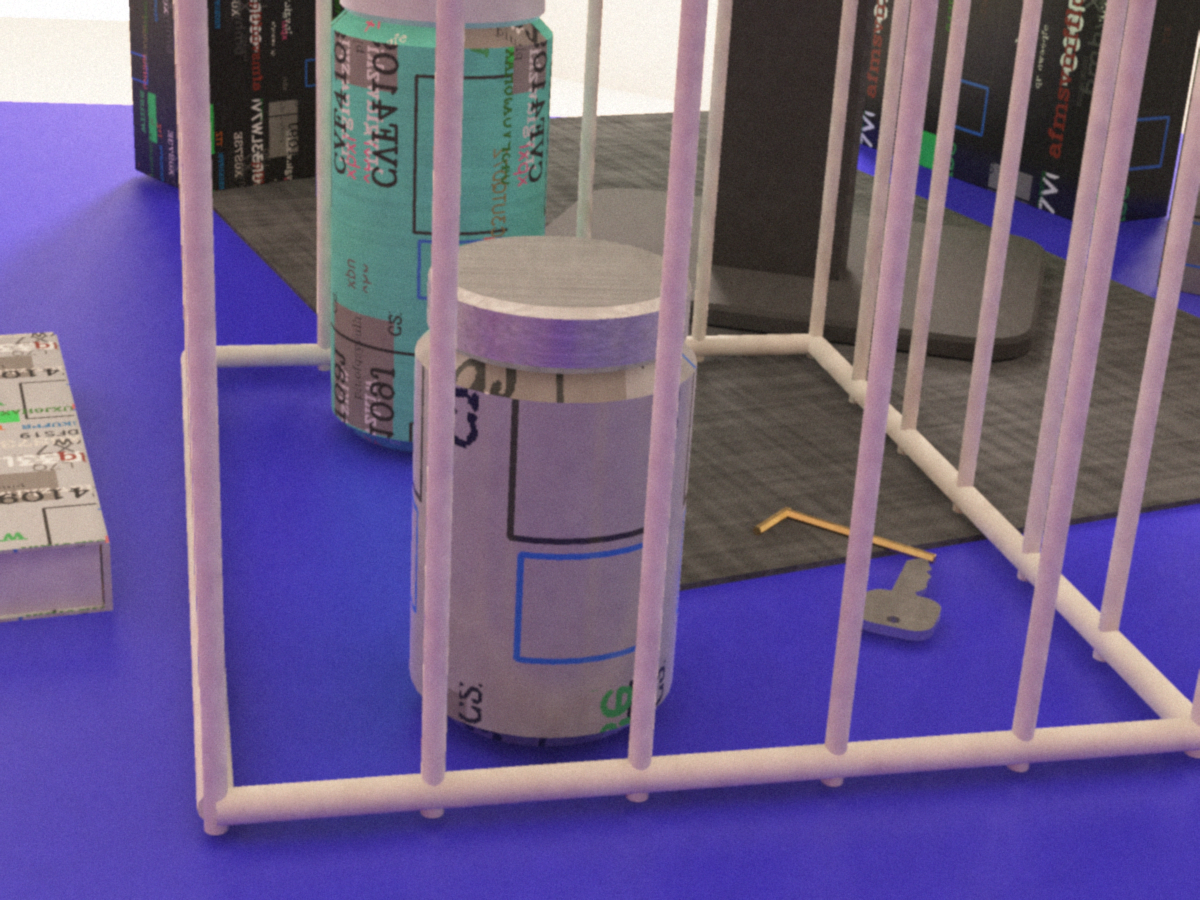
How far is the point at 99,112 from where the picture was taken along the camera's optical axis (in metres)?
1.038

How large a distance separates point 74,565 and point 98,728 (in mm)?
63

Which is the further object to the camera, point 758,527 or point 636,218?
point 636,218

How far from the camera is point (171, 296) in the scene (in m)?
0.737

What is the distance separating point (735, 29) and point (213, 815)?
0.450 metres

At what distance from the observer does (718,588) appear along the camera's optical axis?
519mm

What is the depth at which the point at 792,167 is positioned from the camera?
753mm

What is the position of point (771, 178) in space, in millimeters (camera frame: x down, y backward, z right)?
(-112, -757, 71)

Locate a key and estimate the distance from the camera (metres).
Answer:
(903, 605), 0.504 metres

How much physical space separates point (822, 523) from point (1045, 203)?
1.467 ft

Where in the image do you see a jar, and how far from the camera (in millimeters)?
(550, 487), 400 millimeters

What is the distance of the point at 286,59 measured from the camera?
2.906 ft

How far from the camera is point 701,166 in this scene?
986 millimetres

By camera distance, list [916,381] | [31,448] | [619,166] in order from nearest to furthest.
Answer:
1. [31,448]
2. [916,381]
3. [619,166]

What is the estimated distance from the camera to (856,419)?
644 mm

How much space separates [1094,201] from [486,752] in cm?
21.7

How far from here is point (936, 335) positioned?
2.321 feet

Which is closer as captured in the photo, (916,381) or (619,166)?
(916,381)

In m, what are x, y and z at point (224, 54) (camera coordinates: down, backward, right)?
(-0.186, -0.863, -0.177)
